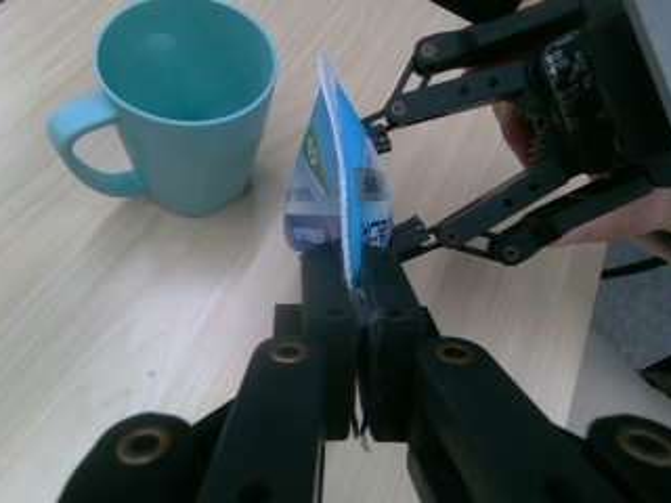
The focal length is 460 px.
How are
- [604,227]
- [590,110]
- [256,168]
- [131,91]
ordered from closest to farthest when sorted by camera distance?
[590,110] → [604,227] → [131,91] → [256,168]

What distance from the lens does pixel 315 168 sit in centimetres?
11.8

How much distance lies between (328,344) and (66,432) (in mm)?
212

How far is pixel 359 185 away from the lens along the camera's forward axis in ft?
0.353

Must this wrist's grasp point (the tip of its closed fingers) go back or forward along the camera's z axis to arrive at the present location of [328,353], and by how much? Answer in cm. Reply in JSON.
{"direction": "back", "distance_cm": 3.3}

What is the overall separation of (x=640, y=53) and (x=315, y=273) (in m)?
0.133

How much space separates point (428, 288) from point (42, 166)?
0.263 metres

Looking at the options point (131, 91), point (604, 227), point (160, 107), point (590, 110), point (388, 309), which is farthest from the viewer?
point (160, 107)

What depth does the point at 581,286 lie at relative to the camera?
340 mm

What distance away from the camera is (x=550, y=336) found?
0.315m

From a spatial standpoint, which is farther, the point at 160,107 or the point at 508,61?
the point at 160,107

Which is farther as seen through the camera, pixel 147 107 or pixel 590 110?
pixel 147 107

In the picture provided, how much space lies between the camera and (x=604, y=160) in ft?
0.543

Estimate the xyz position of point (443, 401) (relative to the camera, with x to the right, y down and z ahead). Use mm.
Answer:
(15, 21, 65)

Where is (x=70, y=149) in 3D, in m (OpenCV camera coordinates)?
(-0.124, -0.048, 0.203)

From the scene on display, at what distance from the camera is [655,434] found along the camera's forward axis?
0.060 m

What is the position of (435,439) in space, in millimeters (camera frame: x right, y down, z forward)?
(16, 30, 74)

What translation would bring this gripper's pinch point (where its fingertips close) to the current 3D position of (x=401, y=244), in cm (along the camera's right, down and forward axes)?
(2.4, -1.0, 6.4)

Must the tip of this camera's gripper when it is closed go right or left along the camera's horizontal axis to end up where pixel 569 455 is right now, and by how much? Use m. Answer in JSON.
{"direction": "right", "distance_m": 0.026}

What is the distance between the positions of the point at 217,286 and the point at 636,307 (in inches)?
51.80

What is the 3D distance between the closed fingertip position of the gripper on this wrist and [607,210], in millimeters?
111

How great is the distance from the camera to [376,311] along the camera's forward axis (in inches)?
3.19

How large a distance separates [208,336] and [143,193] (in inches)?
3.77

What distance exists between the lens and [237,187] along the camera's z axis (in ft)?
0.931

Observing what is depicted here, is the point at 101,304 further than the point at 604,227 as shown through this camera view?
Yes

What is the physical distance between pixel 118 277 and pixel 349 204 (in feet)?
0.696

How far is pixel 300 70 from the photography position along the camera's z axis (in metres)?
0.367
